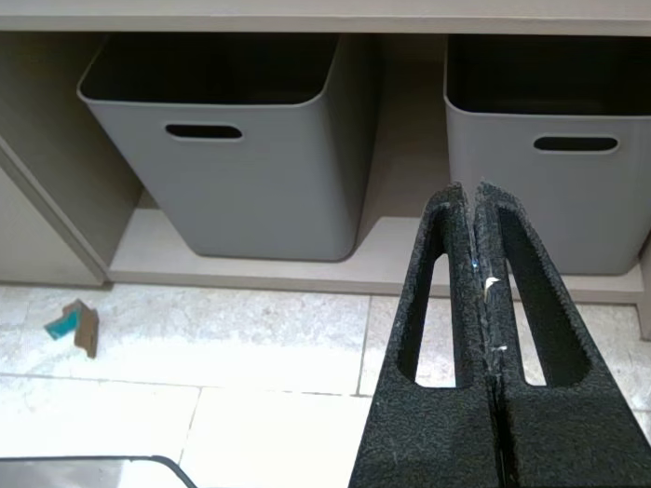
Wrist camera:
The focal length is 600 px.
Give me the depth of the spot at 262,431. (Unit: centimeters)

76.0 cm.

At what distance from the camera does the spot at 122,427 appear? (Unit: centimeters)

79.6 cm.

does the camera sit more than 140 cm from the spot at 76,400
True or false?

False.

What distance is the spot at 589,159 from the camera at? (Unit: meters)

0.574 m.

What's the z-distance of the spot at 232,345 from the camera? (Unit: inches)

32.8 in.

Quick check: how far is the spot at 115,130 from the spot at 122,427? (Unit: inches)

14.4 in.

